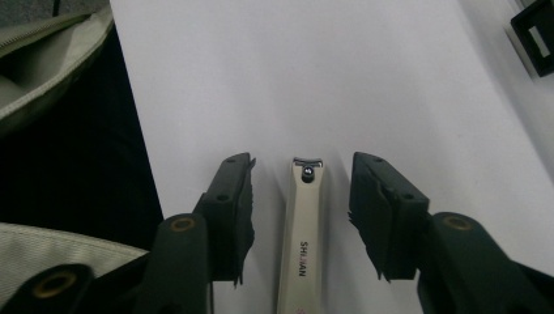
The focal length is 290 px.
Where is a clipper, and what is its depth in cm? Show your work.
Location: (301, 263)
Opposite edges: (284, 236), (321, 237)
Apparent size = √((321 − 284)² + (237 − 236)²) = 37 px
Physical size ≈ 1.3 cm
Depth = focal length × physical size ÷ apparent size = 290 × 1.3 ÷ 37 = 10.2 cm
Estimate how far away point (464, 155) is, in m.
0.112
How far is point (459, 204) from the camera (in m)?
0.109
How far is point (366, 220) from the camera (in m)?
0.081
